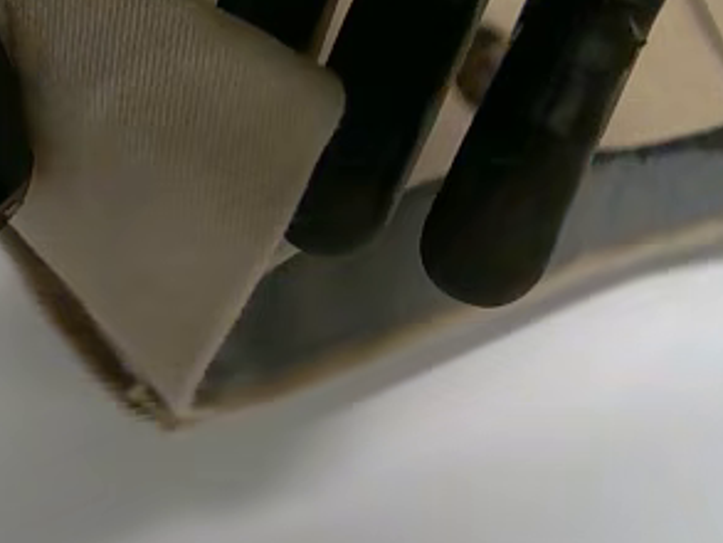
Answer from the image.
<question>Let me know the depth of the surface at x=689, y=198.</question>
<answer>Looks like 282 mm.</answer>
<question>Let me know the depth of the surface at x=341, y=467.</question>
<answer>Looks like 204 mm.</answer>
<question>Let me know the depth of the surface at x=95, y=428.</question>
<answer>Looks like 184 mm.</answer>
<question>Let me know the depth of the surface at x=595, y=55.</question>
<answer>Looks like 121 mm.</answer>
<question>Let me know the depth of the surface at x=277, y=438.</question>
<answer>Looks like 200 mm.</answer>
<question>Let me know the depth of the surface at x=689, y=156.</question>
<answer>Looks like 288 mm.</answer>
